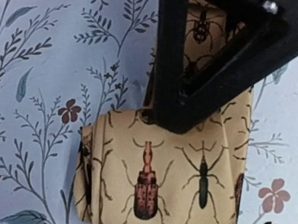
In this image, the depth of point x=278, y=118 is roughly 16 centimeters.
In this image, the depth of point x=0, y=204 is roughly 15 centimeters.
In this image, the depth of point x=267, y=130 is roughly 15 centimeters.
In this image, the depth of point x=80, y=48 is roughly 18 centimeters.
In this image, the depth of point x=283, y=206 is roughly 14 centimeters.
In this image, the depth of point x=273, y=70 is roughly 10 centimeters.
